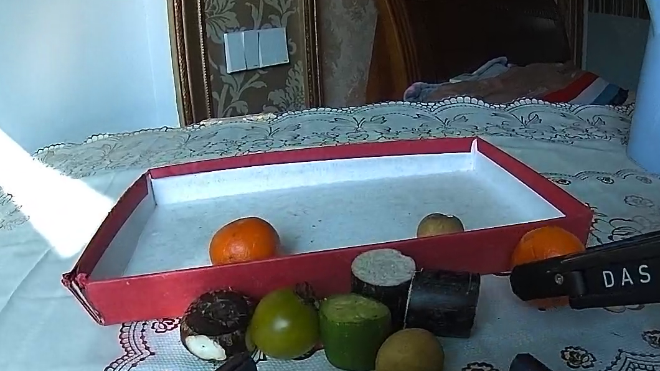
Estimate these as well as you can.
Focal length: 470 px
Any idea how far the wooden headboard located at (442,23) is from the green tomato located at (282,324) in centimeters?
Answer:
145.1
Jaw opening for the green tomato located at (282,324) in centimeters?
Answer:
3.2
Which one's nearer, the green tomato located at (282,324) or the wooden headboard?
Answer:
green tomato
